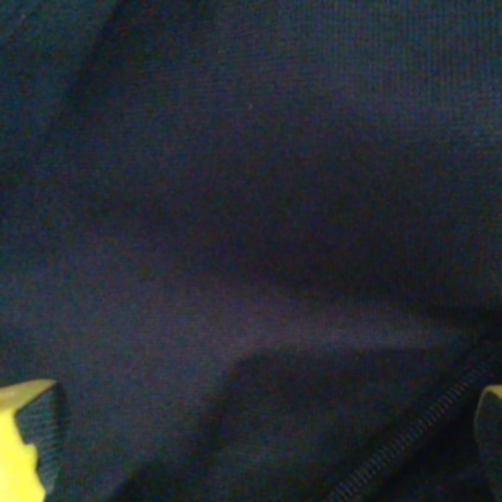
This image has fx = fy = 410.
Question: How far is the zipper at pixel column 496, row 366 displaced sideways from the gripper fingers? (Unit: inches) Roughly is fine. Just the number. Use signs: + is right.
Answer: +2

